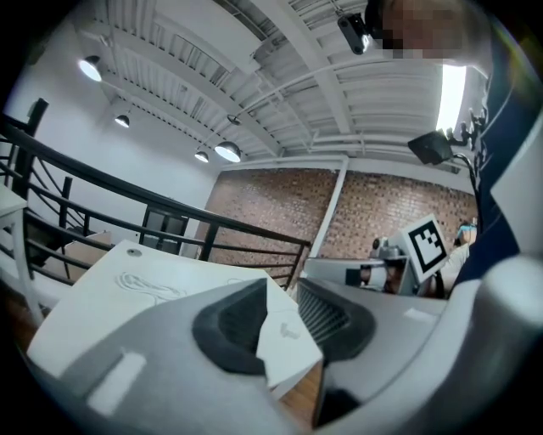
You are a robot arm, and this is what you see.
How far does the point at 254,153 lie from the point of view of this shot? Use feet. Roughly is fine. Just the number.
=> 13
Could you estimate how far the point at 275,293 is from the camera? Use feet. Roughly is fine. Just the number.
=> 2
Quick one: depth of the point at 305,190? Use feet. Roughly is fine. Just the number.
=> 8
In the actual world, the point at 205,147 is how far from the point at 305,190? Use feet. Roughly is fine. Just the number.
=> 15
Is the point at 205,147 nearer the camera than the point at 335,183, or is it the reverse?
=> point at 335,183
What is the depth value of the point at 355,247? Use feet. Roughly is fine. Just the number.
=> 5
